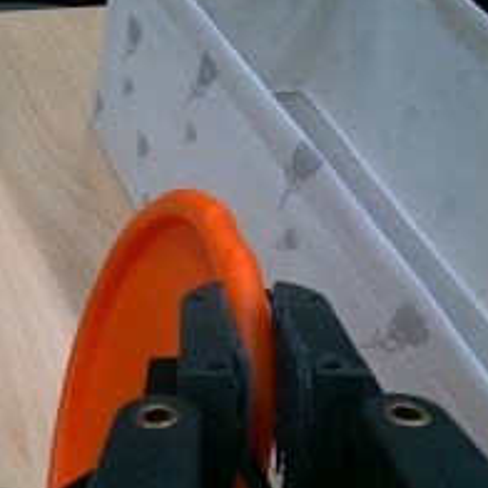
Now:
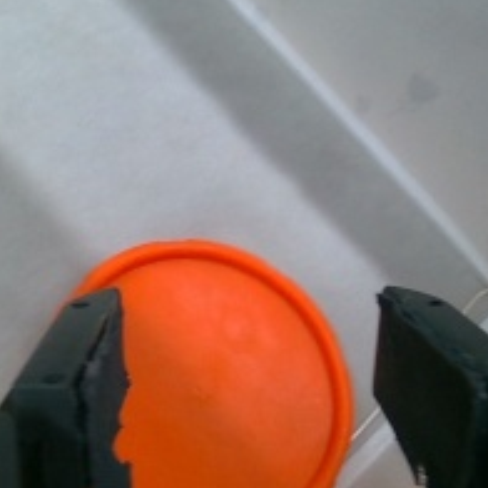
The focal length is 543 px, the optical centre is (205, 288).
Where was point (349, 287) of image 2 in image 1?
hidden
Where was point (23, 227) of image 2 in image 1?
hidden
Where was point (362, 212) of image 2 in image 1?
[483, 356]
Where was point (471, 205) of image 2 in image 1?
out of view
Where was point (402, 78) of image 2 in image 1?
out of view
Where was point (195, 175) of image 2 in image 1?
hidden
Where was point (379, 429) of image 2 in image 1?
out of view
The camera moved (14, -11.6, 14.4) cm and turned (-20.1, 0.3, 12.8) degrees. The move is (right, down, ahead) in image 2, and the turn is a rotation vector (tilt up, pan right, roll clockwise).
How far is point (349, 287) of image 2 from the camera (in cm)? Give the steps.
Same point in image 1: hidden, so can't triangulate
Depth ~ 30.1 cm
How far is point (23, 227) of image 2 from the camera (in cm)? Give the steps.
Same point in image 1: hidden, so can't triangulate
Depth ~ 28.2 cm
